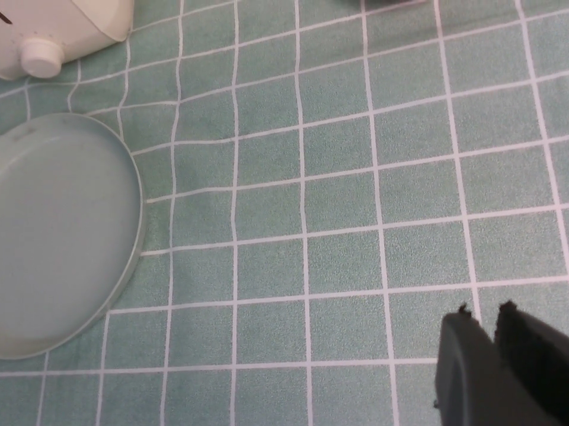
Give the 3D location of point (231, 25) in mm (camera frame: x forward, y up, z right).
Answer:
(425, 147, -42)

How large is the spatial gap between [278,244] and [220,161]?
80mm

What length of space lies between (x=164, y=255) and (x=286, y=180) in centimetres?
10.3

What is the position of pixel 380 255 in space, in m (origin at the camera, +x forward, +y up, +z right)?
(0.327, -0.026, 0.058)

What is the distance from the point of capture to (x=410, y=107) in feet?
1.150

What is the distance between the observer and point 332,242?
0.340m

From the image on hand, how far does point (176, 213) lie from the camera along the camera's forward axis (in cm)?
38.6

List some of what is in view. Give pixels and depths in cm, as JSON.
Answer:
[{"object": "plate", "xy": [37, 236], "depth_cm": 42.3}]

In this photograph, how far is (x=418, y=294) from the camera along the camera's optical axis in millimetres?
312

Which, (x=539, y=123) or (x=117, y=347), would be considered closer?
(x=539, y=123)

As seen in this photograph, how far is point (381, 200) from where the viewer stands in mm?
337

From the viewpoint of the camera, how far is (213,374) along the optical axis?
1.111 feet

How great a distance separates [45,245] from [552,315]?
354mm

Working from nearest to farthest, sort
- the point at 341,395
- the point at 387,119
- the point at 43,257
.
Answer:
the point at 341,395
the point at 387,119
the point at 43,257

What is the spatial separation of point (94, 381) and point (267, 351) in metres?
0.128

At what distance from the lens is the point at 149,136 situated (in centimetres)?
41.8

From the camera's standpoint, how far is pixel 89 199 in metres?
0.417

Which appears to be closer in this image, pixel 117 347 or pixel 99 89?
pixel 117 347
